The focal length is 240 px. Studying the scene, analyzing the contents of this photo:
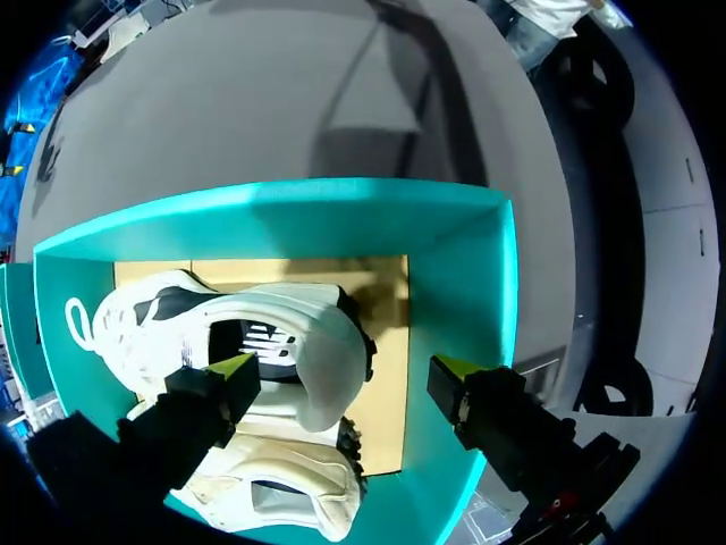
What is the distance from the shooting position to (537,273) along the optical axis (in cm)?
23.8

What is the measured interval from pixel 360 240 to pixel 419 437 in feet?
0.602

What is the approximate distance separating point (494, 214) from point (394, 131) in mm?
184

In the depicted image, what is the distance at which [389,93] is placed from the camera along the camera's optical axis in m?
0.220

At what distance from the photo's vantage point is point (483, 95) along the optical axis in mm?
230

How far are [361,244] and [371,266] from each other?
57 mm

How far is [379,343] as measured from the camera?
21.7cm

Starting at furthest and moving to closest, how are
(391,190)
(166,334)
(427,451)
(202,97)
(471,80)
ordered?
(471,80) → (202,97) → (427,451) → (166,334) → (391,190)

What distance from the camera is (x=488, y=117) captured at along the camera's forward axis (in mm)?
231

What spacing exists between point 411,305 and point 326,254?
8.8 cm

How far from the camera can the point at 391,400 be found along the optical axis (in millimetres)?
219

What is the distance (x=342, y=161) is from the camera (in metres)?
0.218

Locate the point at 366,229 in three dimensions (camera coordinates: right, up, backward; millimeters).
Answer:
(6, 21, -121)

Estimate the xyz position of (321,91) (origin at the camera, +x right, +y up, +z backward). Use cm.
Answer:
(-3.8, 20.4, -21.4)

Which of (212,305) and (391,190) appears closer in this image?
(391,190)

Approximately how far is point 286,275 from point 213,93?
0.853 feet

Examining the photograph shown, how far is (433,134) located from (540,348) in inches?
12.00

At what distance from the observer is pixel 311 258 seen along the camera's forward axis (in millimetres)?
210

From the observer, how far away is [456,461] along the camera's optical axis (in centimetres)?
10.6

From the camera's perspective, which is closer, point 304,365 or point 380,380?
point 304,365

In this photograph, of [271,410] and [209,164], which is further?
[209,164]

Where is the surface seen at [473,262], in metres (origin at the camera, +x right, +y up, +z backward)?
(0.058, 0.004, -0.108)

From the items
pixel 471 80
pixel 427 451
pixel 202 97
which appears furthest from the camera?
pixel 471 80
